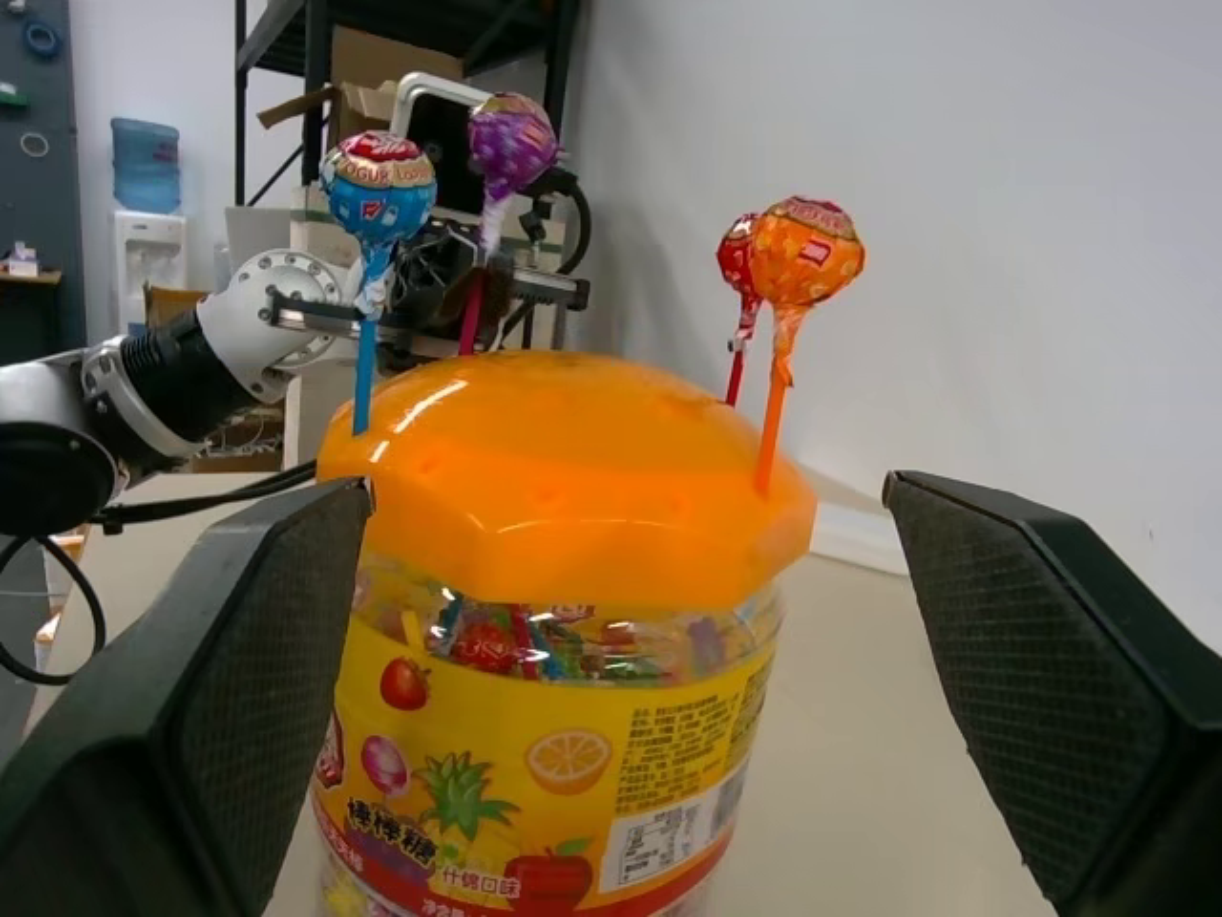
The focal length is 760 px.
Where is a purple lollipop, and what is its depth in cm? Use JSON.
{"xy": [510, 134], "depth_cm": 19.0}
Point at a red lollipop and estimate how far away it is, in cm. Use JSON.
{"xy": [736, 243], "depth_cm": 18.8}
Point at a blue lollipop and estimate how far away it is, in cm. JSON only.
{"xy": [379, 182], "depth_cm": 17.1}
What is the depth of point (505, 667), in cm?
16.7
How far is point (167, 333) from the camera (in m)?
0.343
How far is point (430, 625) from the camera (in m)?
0.172
